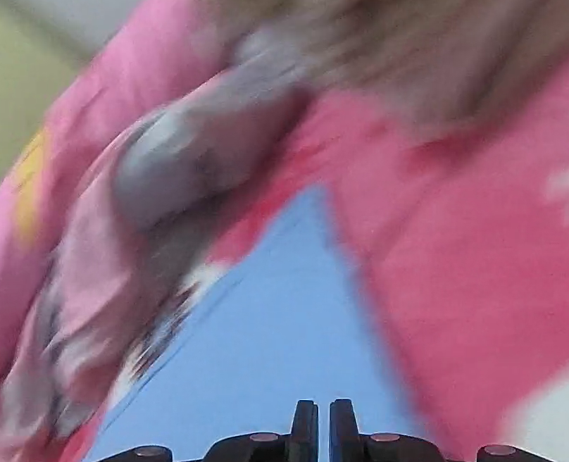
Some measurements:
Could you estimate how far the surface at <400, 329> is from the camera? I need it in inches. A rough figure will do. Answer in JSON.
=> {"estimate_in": 9}
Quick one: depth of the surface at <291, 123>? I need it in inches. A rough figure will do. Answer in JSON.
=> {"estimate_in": 24}
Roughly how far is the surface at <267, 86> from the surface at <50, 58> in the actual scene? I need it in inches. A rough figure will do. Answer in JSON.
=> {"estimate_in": 76}
